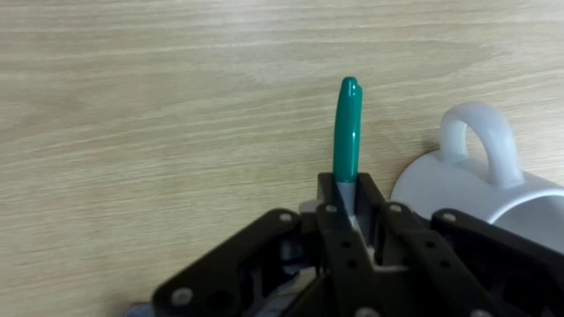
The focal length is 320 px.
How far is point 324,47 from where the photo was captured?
0.253 meters

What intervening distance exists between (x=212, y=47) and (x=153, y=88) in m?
0.055

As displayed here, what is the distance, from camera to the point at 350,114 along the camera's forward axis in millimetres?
161

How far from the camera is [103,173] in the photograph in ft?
0.859

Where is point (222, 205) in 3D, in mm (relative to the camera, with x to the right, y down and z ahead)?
(-53, 39, 275)

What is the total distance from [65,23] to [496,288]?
0.984ft

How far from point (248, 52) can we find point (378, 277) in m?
0.204

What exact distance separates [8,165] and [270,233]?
259mm

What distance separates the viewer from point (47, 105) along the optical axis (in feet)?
0.813

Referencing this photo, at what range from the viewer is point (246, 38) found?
248 mm

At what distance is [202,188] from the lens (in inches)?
10.64

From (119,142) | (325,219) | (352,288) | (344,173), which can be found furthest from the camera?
(119,142)

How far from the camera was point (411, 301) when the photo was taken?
3.30 inches

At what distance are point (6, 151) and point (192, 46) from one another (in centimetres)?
16.8

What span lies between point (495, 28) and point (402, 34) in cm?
7.6

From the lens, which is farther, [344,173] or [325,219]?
[344,173]

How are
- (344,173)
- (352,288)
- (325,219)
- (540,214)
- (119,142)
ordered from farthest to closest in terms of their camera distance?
(119,142) > (540,214) > (344,173) > (325,219) > (352,288)

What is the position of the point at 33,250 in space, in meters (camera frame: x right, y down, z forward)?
(-0.211, 0.076, 0.271)

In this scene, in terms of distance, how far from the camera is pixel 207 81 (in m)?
0.252

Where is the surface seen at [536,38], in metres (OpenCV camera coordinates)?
(0.205, -0.099, 0.264)

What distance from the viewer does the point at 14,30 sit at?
0.772ft

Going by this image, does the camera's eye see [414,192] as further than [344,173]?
Yes

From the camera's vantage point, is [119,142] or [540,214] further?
[119,142]
